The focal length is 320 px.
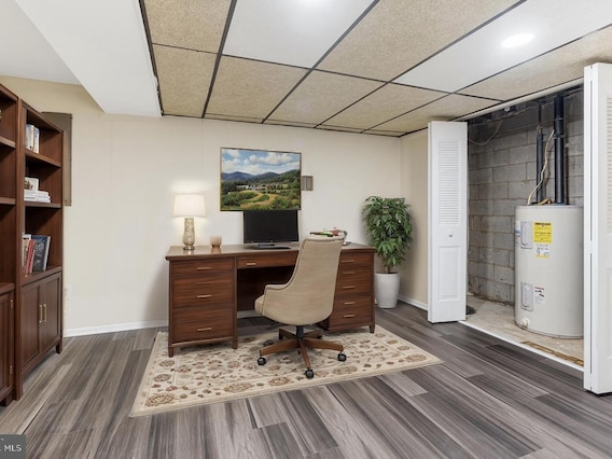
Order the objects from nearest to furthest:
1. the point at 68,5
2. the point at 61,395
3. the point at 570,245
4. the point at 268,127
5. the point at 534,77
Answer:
the point at 68,5 < the point at 61,395 < the point at 534,77 < the point at 570,245 < the point at 268,127

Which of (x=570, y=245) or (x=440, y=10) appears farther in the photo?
(x=570, y=245)

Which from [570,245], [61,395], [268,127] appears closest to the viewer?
[61,395]

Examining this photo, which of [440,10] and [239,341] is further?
[239,341]

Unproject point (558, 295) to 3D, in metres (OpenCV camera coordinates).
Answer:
(2.45, 0.65, 3.24)

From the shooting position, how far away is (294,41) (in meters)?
2.07

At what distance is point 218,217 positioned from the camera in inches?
148

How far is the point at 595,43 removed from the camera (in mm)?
2135

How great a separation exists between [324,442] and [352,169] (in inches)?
132

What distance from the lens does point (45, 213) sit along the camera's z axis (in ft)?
9.14

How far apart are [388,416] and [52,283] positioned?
2.83m

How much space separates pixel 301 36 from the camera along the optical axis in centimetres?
200

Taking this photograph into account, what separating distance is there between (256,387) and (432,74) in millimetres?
2728

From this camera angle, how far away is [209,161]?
3.72 m

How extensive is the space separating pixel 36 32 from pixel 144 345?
2.67m

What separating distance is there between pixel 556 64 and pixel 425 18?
4.26ft

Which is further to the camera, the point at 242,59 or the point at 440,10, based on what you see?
the point at 242,59

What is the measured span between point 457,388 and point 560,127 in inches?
112

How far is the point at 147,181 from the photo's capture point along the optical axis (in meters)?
3.49

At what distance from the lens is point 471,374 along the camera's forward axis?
2.54 meters

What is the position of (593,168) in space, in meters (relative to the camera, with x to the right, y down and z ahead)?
(1.94, -0.41, 2.26)

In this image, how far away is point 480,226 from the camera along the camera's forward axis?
15.2ft

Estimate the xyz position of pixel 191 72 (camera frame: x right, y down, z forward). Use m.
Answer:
(-0.89, -1.21, 2.48)
